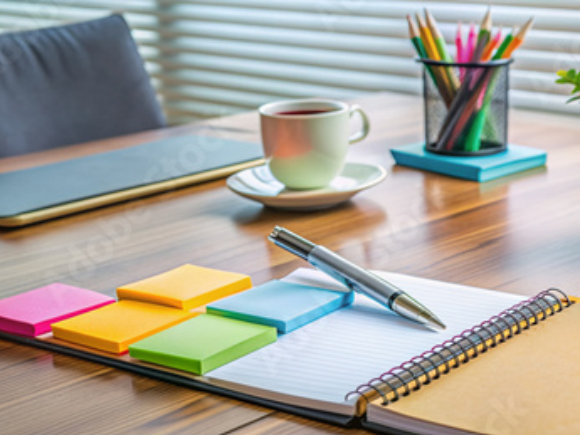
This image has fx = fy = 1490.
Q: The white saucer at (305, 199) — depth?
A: 132.5 centimetres
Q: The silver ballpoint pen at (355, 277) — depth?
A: 106.0 centimetres
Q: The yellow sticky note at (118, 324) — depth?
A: 103.6 centimetres
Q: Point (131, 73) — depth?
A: 191.1 centimetres
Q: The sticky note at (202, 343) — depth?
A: 99.3 centimetres
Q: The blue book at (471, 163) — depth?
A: 145.0 centimetres
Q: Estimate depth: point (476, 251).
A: 121.3 centimetres
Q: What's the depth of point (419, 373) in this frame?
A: 93.0 centimetres
